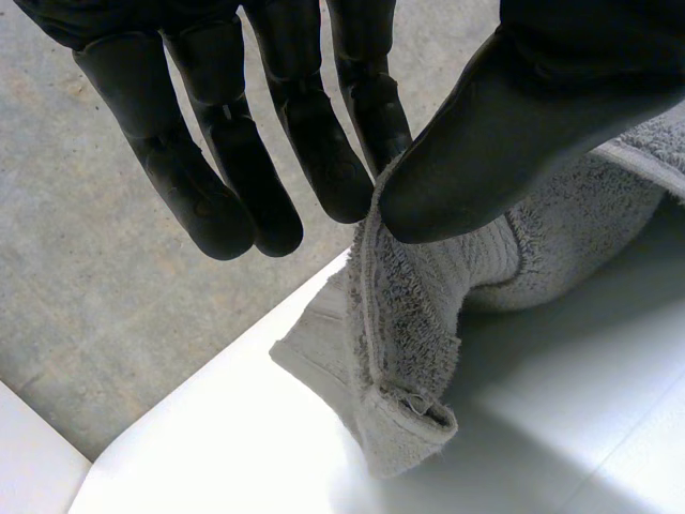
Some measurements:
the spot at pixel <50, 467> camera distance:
527 millimetres
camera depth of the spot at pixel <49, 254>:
564 millimetres
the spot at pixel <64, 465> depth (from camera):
549 millimetres
